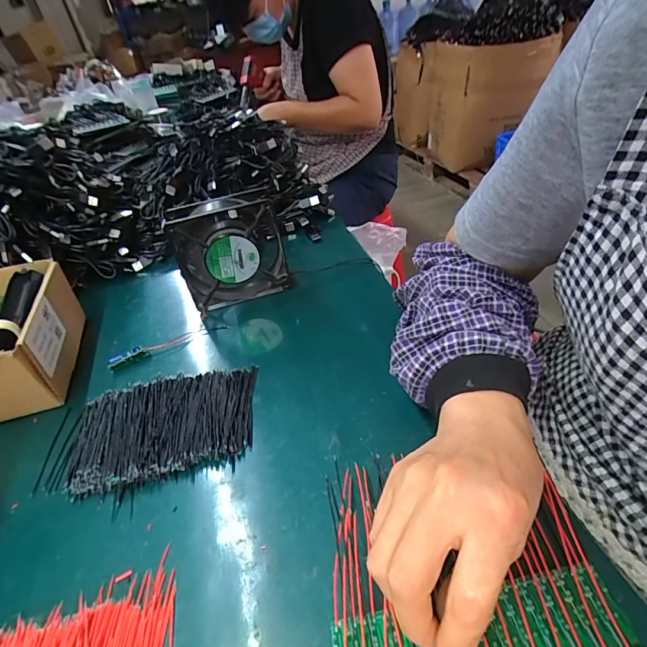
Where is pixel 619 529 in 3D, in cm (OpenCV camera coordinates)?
(20.9, 14.5, 29.1)

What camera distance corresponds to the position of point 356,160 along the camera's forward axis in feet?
3.612

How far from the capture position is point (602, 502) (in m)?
0.303

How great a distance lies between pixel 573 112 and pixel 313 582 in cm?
31.6

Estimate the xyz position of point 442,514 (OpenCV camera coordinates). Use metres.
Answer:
(0.057, 0.091, 0.196)

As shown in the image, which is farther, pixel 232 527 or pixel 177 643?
pixel 232 527

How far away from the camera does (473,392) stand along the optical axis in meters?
0.270

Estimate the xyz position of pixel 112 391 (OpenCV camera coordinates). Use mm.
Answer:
(-206, 66, 401)

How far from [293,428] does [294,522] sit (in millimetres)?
81

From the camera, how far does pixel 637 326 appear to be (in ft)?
0.691

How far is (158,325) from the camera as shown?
49.9 cm

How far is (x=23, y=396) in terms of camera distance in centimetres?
39.1

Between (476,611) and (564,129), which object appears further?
(564,129)

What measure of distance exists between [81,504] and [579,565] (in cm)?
34.7

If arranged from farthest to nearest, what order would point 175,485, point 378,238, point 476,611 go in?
1. point 378,238
2. point 175,485
3. point 476,611

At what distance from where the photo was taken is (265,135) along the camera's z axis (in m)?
0.661

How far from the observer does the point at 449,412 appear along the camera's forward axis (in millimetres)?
270

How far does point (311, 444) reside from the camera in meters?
0.338

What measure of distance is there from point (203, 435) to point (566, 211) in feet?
1.055

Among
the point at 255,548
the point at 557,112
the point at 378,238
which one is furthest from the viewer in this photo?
the point at 378,238

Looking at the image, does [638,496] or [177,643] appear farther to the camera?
[638,496]

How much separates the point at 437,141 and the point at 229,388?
2.035m

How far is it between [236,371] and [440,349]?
0.207 meters
